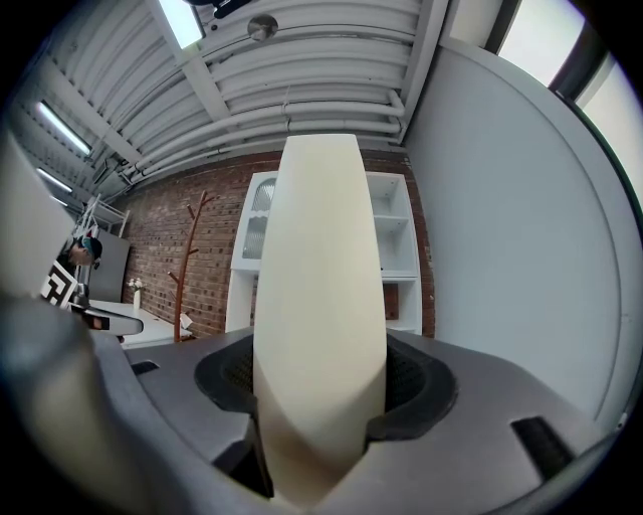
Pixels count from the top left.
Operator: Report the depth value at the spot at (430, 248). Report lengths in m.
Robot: Looks like 1.048 m.
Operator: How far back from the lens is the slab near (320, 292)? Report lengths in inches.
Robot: Its depth is about 2.6 in.
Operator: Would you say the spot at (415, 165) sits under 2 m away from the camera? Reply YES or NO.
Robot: YES
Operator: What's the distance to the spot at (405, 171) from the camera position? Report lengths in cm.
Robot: 124.1 cm.
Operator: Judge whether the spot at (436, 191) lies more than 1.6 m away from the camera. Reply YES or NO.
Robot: NO
